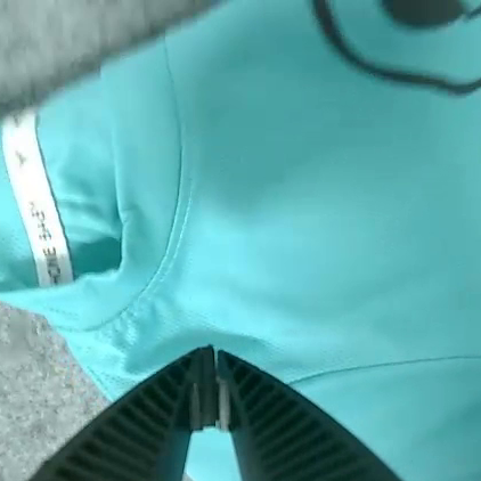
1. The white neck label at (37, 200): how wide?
1.1 centimetres.
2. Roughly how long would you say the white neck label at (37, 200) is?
5.1 centimetres.
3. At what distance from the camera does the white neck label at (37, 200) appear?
15.5 centimetres.
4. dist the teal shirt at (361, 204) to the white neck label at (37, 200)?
9.8 centimetres.
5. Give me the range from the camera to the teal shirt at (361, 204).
15.7 centimetres.
